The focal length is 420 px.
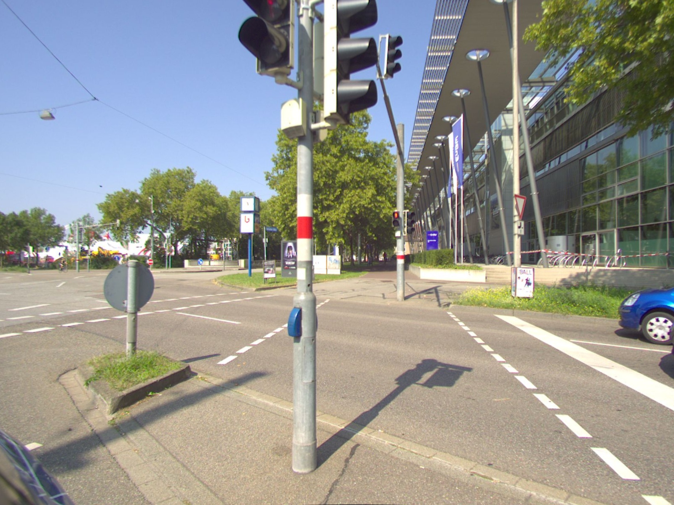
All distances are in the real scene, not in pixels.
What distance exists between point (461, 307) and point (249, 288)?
1151 centimetres

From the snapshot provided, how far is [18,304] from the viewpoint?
14.1 meters

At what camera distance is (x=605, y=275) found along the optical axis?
806 inches

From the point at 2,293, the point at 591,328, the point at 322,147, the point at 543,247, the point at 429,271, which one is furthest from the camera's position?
the point at 543,247

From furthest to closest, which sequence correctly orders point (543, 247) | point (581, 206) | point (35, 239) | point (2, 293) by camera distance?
point (35, 239)
point (543, 247)
point (581, 206)
point (2, 293)

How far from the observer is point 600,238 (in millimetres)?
29920

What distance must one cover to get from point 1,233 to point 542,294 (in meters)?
74.2

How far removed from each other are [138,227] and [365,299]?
63.2 m

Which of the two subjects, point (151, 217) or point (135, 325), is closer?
point (135, 325)

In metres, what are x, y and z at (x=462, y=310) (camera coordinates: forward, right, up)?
(12.49, 3.79, -1.69)

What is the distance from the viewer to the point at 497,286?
47.1 feet

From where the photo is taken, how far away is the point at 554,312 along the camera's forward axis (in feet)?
35.7

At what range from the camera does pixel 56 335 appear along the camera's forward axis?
8.40 meters

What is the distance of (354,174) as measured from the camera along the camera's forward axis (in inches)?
1408

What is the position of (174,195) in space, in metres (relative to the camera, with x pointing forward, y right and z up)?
(73.38, -27.66, 9.58)

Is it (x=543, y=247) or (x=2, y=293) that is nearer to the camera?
(x=2, y=293)

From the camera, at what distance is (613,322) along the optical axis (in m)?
9.79

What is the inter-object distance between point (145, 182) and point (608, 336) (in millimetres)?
77841

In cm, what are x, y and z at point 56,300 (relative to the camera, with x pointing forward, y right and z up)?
(1557, -1003, -166)

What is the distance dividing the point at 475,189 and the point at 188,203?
48.9 m

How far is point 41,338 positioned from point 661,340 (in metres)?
11.5

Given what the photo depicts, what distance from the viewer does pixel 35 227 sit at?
69.1 m

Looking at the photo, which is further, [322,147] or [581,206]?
[581,206]
